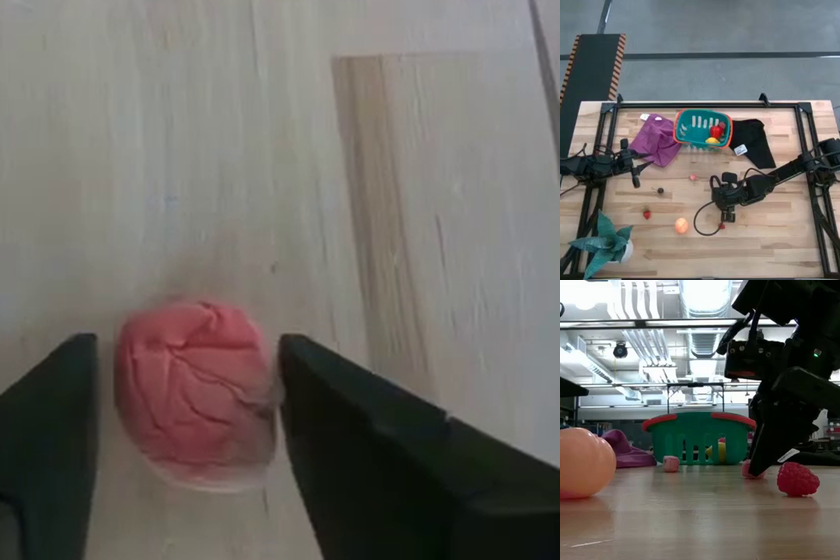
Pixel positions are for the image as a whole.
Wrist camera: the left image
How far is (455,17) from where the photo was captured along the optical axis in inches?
5.58

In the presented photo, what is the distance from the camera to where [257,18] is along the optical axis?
0.426ft

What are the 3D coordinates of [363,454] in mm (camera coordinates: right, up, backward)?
(9, -20, -79)

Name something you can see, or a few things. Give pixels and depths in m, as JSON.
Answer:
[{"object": "pink wrinkled ball", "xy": [196, 391], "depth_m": 0.097}]

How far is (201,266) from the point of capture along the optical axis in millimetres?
120

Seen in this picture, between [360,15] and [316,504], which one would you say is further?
[360,15]

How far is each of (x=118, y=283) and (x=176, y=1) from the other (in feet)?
0.187

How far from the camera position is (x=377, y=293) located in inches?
5.08

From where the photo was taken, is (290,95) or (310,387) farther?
(290,95)

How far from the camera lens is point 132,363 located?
9.8cm

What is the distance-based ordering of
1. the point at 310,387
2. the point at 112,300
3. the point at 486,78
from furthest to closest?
the point at 486,78, the point at 112,300, the point at 310,387

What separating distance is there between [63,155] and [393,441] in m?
0.077

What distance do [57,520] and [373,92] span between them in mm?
99

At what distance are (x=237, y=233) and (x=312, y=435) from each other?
4.3 cm

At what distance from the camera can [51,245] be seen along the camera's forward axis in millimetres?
113

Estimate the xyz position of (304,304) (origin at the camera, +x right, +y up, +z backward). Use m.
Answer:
(0.004, -0.004, -0.125)

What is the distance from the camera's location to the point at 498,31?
0.144m

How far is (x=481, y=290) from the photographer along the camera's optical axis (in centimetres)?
13.5
